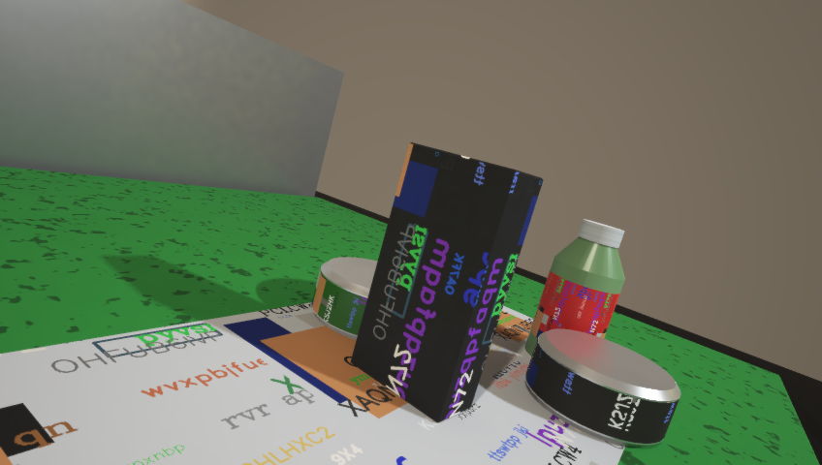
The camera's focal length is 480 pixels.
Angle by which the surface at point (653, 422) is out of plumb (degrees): 0
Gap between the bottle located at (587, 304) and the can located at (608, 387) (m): 0.004
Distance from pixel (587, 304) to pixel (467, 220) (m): 0.159
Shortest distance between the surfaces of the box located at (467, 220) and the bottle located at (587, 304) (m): 0.115
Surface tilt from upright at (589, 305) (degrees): 0
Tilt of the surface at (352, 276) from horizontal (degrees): 1
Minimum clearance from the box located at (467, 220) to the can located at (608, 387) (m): 0.050
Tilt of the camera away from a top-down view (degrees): 81
